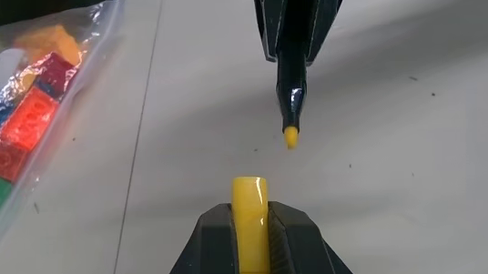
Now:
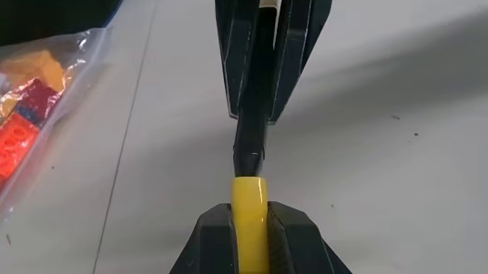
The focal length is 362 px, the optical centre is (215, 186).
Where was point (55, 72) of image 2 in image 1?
[71, 46]
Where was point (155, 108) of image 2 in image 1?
[172, 78]
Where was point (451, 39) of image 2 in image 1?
out of view
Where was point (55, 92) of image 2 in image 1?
[72, 66]
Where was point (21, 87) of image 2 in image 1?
[39, 62]
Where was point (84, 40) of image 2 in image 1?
[97, 13]
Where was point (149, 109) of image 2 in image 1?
[166, 79]
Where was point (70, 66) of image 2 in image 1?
[85, 40]
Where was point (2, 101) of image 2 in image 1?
[22, 76]
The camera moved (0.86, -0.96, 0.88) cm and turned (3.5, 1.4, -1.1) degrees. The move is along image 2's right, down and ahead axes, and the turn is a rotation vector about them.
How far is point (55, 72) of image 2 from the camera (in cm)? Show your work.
Match in image 1: (71, 46)
Lens distortion: small
Without the rotation = (71, 46) rotated by (-3.5, -1.4, 1.1) degrees = (66, 67)
Parallax in x = 66 - 55 = 11 px
Pixels from centre = 66 - 215 = -149 px
Depth = (focal length * move right - pixels from centre * move ahead) / parallax = (362 * 0.86 - (-149) * 0.88) / 11 = (311.32 - (-131.12)) / 11 = 442.44 / 11 = 40.2 cm
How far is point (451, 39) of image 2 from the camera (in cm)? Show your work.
Match in image 1: out of view, so can't triangulate
Estimated depth ~ 25.4 cm
